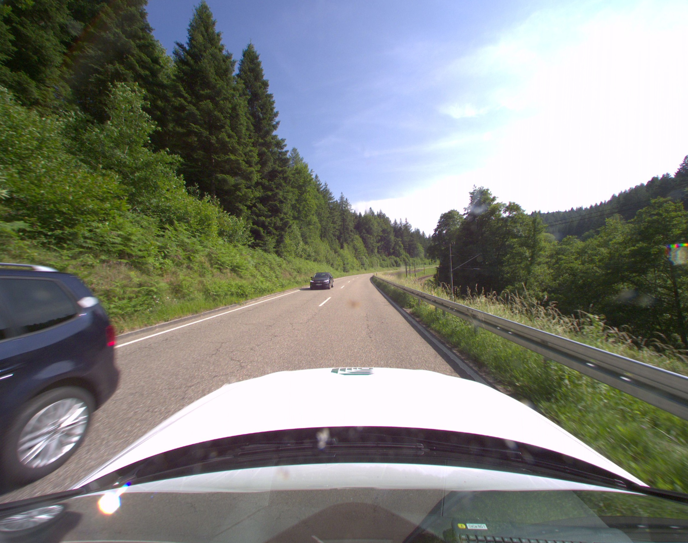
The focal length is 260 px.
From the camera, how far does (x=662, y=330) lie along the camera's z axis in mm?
26447

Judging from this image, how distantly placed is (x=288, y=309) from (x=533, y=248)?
156 ft

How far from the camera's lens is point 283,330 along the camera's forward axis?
22.4 ft

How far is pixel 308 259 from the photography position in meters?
43.4

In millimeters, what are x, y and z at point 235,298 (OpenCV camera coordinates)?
(-5335, 1331, 12060)

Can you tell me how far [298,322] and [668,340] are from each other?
37.4 meters

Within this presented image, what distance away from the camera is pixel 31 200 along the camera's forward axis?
6.75 meters

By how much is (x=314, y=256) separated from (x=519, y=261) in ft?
125

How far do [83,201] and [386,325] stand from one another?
394 inches

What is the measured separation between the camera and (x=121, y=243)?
812cm

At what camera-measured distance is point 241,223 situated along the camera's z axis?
21054 mm

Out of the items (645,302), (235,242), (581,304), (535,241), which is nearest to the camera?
(235,242)

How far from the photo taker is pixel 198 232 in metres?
13.8

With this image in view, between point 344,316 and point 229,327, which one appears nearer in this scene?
point 229,327

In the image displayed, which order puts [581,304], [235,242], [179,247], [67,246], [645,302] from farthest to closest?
[581,304], [645,302], [235,242], [179,247], [67,246]

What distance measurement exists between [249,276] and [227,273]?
178cm

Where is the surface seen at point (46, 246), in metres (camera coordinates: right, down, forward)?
(-8.25, -0.62, 7.03)

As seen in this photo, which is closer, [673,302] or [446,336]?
[446,336]

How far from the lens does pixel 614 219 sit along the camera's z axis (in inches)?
1246

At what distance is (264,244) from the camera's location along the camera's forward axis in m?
26.7

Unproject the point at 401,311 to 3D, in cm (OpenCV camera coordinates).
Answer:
(199, 156, 978)

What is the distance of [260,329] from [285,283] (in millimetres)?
13946
